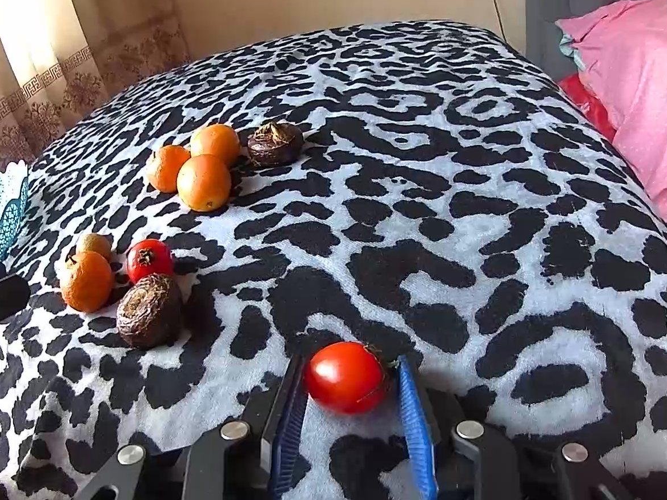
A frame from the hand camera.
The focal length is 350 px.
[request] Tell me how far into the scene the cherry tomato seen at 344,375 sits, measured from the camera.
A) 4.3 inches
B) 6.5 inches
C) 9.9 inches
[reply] A) 4.3 inches
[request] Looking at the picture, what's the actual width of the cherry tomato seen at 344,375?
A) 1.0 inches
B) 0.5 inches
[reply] A) 1.0 inches
